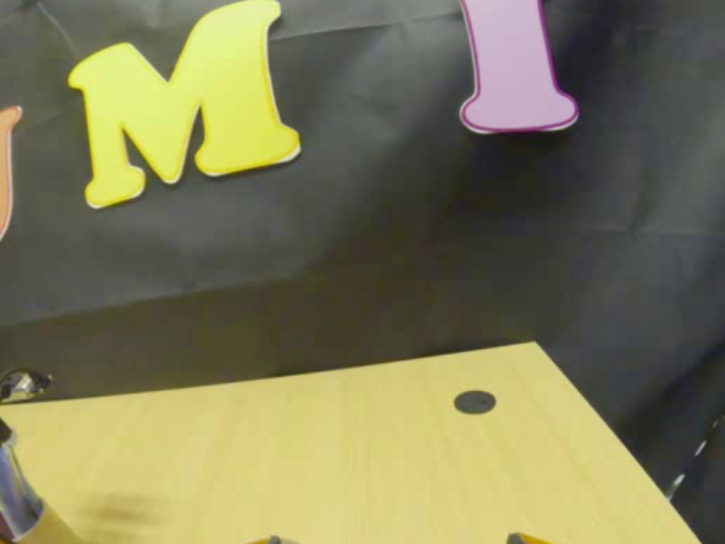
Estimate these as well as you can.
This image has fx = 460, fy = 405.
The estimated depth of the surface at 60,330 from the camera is 66.2 centimeters.
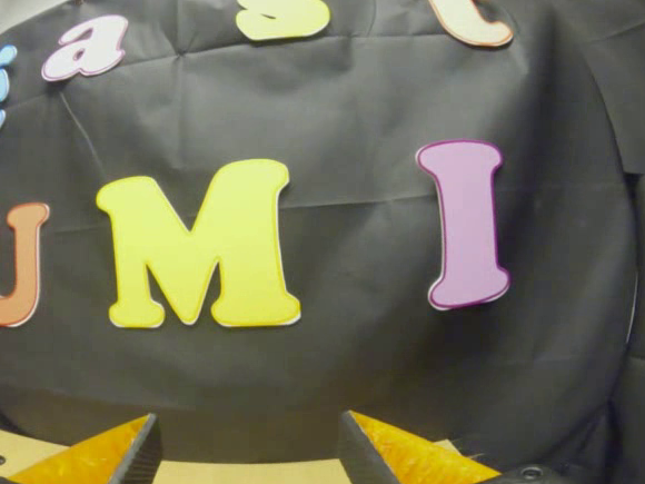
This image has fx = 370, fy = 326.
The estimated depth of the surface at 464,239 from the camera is 58.4 centimeters.
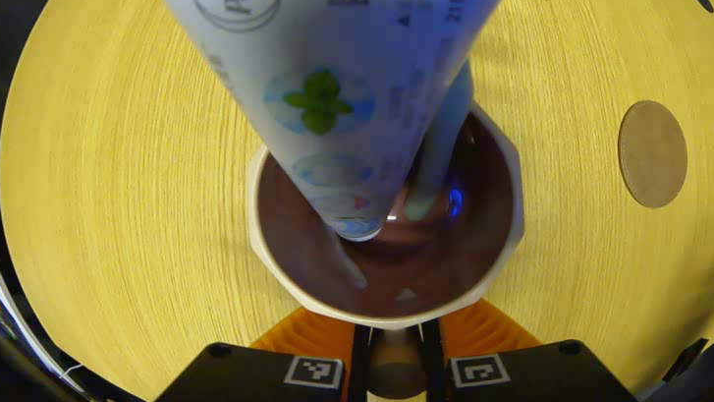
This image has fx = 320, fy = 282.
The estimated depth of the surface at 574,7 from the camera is 18.9 centimeters.
